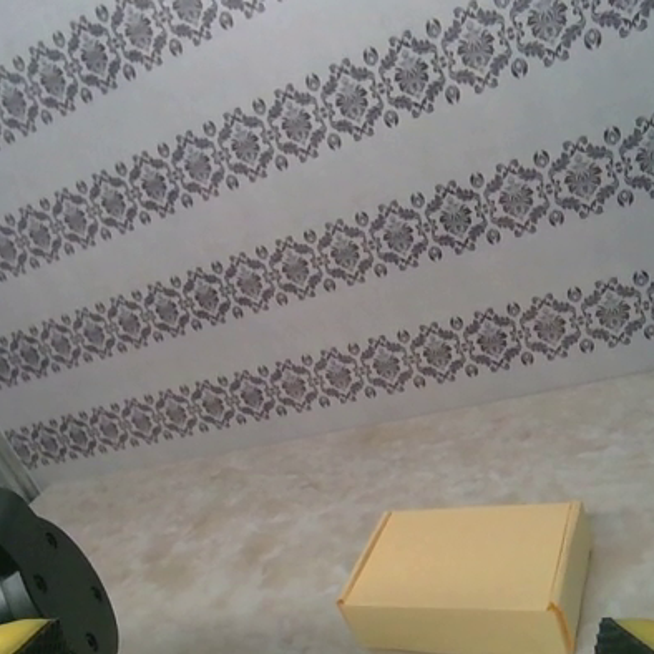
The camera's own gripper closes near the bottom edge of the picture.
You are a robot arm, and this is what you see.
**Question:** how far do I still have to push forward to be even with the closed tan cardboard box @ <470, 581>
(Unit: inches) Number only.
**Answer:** 10

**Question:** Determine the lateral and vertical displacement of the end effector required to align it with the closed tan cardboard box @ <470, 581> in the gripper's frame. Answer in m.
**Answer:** right 0.09, down 0.21

